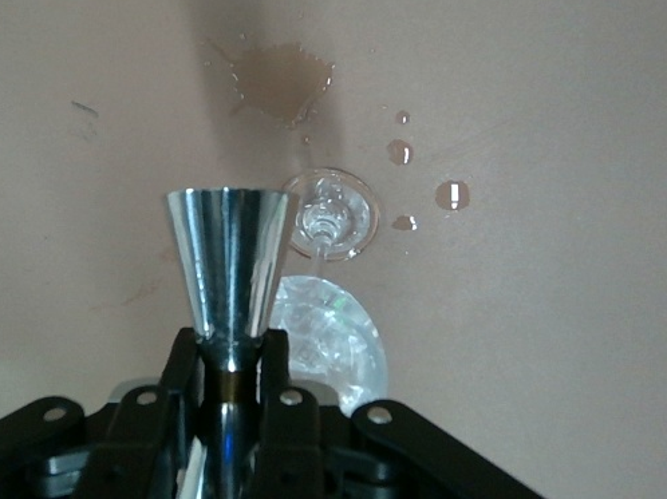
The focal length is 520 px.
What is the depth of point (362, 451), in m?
0.106
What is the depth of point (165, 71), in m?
0.327
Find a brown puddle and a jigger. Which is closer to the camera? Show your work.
Brown puddle: pixel (279, 80), depth ≈ 31.5 cm
Jigger: pixel (225, 257), depth ≈ 13.6 cm
Depths: 13.6 < 31.5
Answer: jigger
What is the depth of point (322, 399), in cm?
13.9
